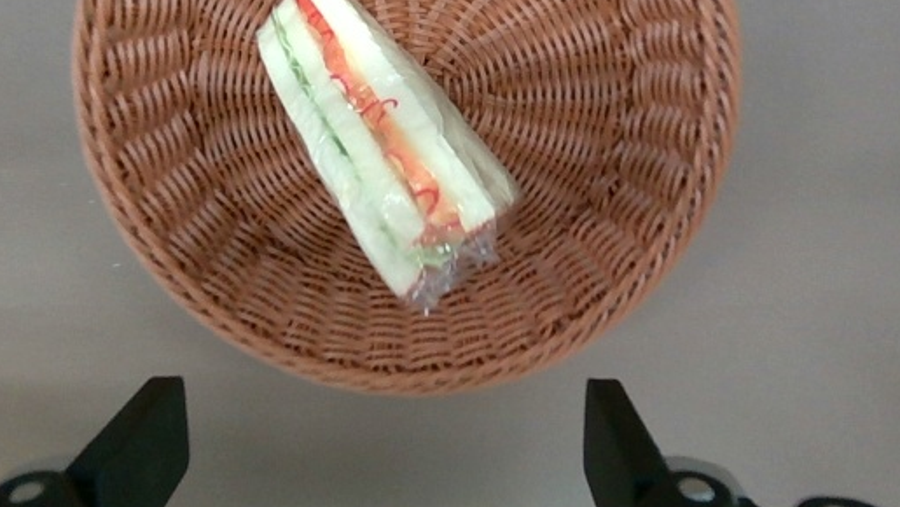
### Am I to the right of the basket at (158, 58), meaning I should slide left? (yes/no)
Yes.

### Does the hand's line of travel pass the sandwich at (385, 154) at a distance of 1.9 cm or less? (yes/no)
No.

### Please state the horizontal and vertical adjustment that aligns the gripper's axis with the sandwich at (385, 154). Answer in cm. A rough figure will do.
1 cm to the left, 4 cm up.

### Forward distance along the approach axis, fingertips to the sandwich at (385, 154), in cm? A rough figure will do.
About 10 cm.

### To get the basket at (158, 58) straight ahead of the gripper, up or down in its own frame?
Up.

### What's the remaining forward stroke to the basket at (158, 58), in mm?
About 172 mm.

